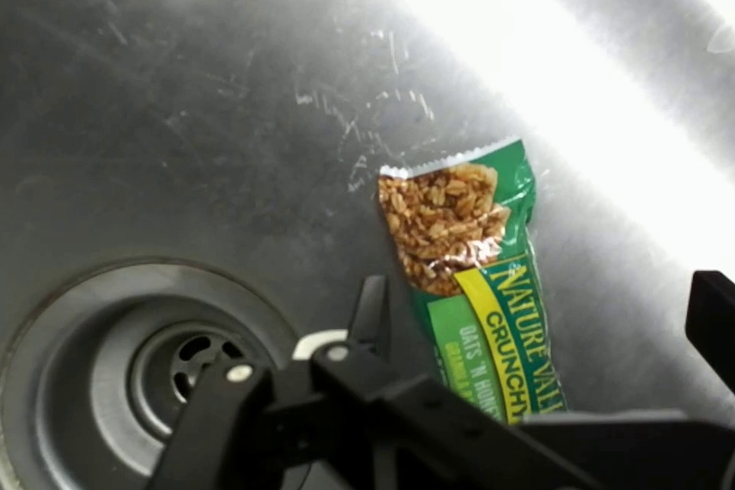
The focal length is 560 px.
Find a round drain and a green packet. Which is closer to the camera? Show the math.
Round drain: pixel (106, 357), depth ≈ 22.8 cm
Green packet: pixel (457, 201), depth ≈ 18.0 cm
Depths: 18.0 < 22.8
Answer: green packet
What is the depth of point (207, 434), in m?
0.090
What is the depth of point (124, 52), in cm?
18.7
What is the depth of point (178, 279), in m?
0.201
